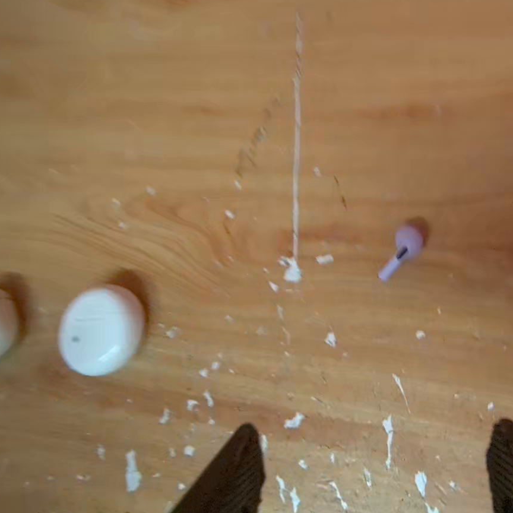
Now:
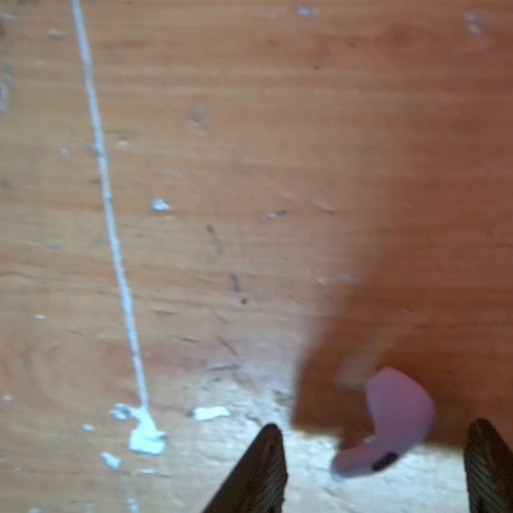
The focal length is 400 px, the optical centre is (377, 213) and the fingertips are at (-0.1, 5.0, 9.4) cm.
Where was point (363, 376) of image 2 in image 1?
[394, 231]
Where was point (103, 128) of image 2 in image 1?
[299, 143]
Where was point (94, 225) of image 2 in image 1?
[288, 180]
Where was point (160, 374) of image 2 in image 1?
[304, 241]
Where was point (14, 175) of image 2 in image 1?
[259, 162]
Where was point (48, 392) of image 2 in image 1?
[251, 254]
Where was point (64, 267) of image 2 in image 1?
[271, 197]
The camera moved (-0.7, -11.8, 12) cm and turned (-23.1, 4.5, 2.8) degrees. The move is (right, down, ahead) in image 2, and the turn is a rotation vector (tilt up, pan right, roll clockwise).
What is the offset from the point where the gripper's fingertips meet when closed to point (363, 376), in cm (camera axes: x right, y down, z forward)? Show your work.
Same point in image 1: (394, 231)
Lens distortion: small
With the camera's turn undone = (394, 231) rotated by (23.1, -4.5, -2.8) degrees = (359, 63)
Shift in y = 63 - 376 = -313 px
Pixels from centre = 63 - 213 = -150 px
Depth = (focal length * move down - pixels from centre * move ahead) / shift = (400 * (-11.8) - (-150) * 12) / (-313) = (-4720 - (-1800)) / (-313) = -2920 / (-313) = 9.3 cm
Right of the camera ~ -0.3 cm
Down from the camera ~ 3.5 cm
From the fingertips = (right, down, depth) - fingertips = (-0.3, 3.5, 9.3) - (-0.1, 5.0, 9.4) = (-0.2, -1.5, -0.1) cm
Between the fingers? maybe
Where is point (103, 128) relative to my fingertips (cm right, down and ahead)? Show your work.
Same point in image 1: (299, 143)
Lens distortion: small
With the camera's turn undone = (299, 143) rotated by (23.1, -4.5, -2.8) degrees = (240, -45)
Shift in y = -45 - 128 = -173 px
Pixels from centre = -45 - 213 = -258 px
Depth = (focal length * move down - pixels from centre * move ahead) / shift = (400 * (-11.8) - (-258) * 12) / (-173) = (-4720 - (-3096)) / (-173) = -1624 / (-173) = 9.4 cm
Right of the camera = (x - centre x) * depth / focal length = (103 - 377) * 9.4 / 400 = -6.4 cm
Down from the camera = (y - centre y) * depth / focal length = (128 - 213) * 9.4 / 400 = -2.0 cm
From the fingertips = (right, down, depth) - fingertips = (-6.4, -2.0, 9.4) - (-0.1, 5.0, 9.4) = (-6.3, -7.0, 0.0) cm
Between the fingers? no
